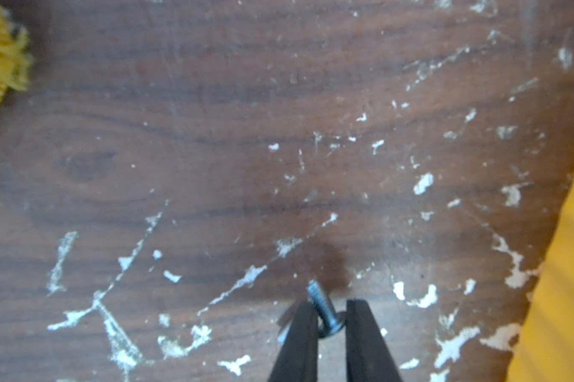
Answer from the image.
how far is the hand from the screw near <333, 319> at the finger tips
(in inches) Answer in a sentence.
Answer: The separation between the fingertips and the screw near <333, 319> measures 0.1 inches.
